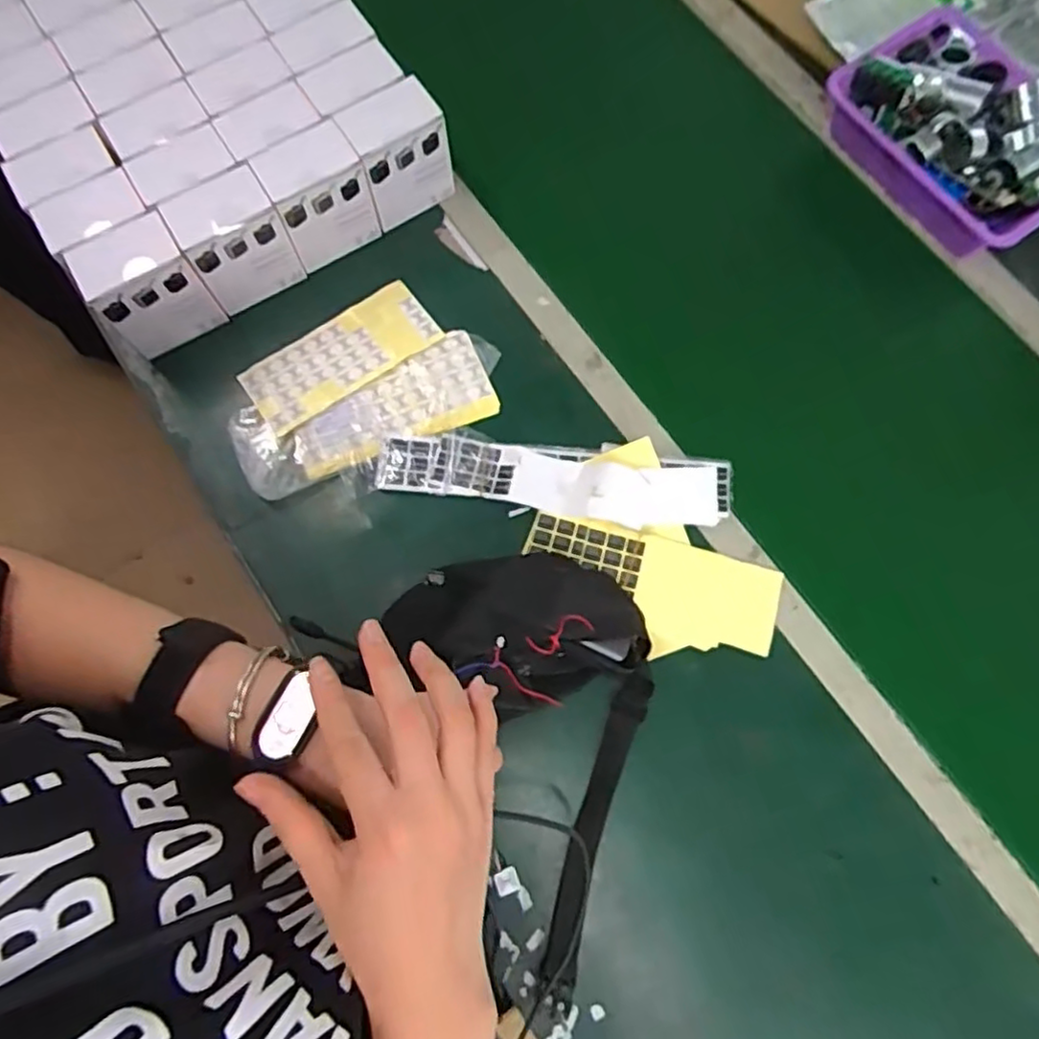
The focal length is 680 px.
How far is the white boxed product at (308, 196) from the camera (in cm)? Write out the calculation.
Opposite edges: (294, 135), (355, 251)
True size: about 14.7 cm
Size in the image = sqrt((355 - 294)^2 + (251 - 135)^2) = 131 px
Distance = focal length * true size / size in the image = 680 * 14.7 / 131 = 76.3 cm
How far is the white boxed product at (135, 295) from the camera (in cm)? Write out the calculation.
Opposite edges: (104, 232), (182, 344)
True size: about 14.5 cm
Size in the image = sqrt((182 - 104)^2 + (344 - 232)^2) = 136 px
Distance = focal length * true size / size in the image = 680 * 14.5 / 136 = 72.5 cm
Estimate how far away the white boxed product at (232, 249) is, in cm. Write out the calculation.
Opposite edges: (202, 184), (264, 300)
True size: about 14.4 cm
Size in the image = sqrt((264 - 202)^2 + (300 - 184)^2) = 132 px
Distance = focal length * true size / size in the image = 680 * 14.4 / 132 = 74.2 cm
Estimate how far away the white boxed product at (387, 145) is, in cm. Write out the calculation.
Opposite edges: (378, 92), (429, 209)
True size: about 14.8 cm
Size in the image = sqrt((429 - 378)^2 + (209 - 92)^2) = 128 px
Distance = focal length * true size / size in the image = 680 * 14.8 / 128 = 78.6 cm
